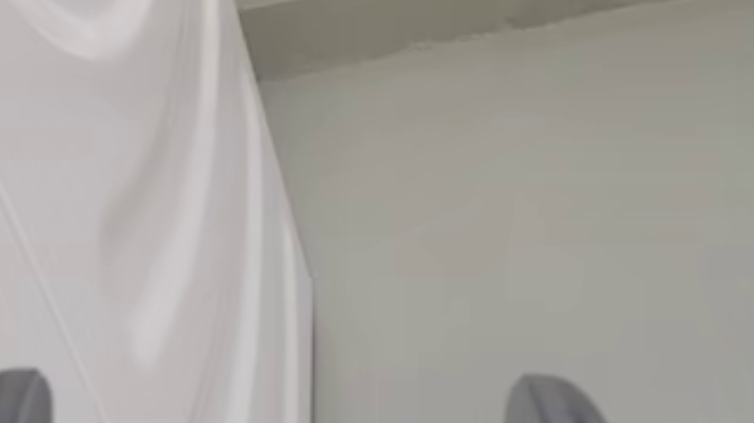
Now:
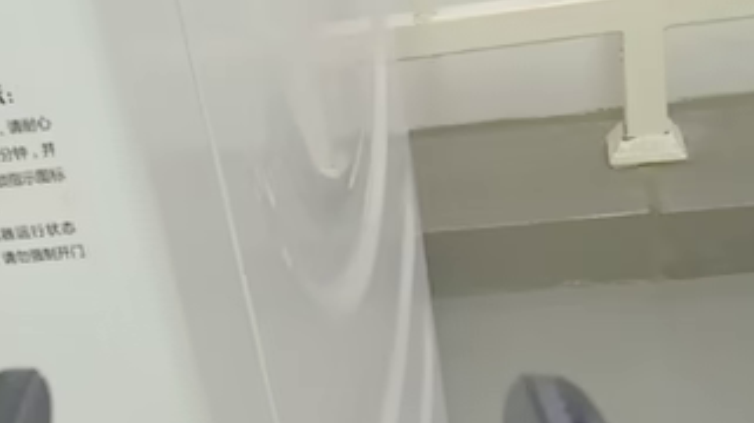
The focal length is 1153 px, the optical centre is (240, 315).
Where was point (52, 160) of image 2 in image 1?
out of view
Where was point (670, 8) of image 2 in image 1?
out of view
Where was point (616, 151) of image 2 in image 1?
out of view
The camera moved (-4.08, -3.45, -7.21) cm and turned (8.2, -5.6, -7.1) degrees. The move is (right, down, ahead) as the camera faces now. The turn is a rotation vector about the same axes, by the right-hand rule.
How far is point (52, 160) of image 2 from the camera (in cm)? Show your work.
In image 1: out of view, so can't triangulate
Depth ≈ 26.7 cm
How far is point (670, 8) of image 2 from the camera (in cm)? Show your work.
In image 1: out of view, so can't triangulate
Depth ≈ 111.7 cm
